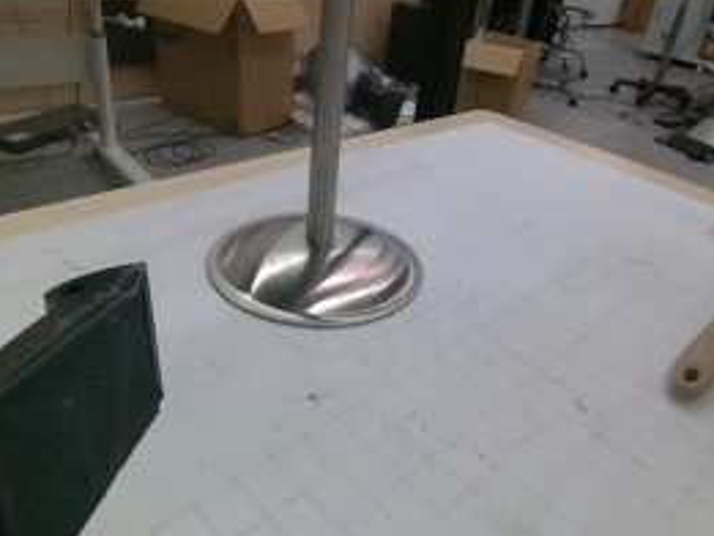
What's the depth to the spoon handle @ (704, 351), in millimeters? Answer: 341 millimeters
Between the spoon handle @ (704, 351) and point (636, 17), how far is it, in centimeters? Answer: 500.6 centimeters
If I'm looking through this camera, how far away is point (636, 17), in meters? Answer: 4.482 meters
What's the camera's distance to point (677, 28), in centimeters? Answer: 358.5 centimeters
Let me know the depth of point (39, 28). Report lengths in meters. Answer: 1.995 meters
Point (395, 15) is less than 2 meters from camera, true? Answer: no
